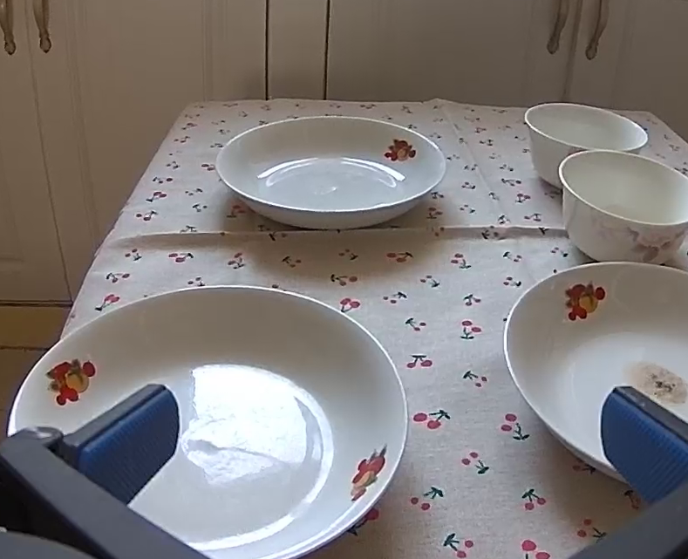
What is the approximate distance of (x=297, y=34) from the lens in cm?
88.5

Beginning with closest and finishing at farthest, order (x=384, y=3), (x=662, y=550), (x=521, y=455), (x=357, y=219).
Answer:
1. (x=662, y=550)
2. (x=521, y=455)
3. (x=357, y=219)
4. (x=384, y=3)

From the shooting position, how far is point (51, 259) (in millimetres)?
1065

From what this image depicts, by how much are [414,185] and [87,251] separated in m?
0.738

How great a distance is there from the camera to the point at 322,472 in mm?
284

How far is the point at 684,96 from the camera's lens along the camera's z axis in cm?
96.2

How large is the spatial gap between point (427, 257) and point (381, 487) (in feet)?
0.745

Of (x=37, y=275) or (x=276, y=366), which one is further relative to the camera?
(x=37, y=275)

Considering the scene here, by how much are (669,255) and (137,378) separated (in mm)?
352

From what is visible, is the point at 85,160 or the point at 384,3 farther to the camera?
the point at 85,160

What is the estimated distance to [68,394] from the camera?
301 mm

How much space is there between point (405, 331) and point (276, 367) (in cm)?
8.3

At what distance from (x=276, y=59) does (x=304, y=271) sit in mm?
573

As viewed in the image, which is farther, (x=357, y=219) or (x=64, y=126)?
(x=64, y=126)

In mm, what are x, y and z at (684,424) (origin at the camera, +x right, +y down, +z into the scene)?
(65, 29, 110)

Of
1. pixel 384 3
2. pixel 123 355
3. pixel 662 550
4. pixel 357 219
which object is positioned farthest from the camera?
pixel 384 3

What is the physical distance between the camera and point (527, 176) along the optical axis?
562mm

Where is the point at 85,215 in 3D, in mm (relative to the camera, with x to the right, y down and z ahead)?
(-433, -101, 1022)

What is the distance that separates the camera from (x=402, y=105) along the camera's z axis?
0.698m

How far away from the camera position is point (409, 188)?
0.517 m

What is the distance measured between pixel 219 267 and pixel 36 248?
771 mm

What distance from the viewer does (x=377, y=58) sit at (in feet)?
2.999

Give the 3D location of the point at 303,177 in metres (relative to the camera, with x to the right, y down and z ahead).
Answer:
(-0.035, -0.086, 0.544)
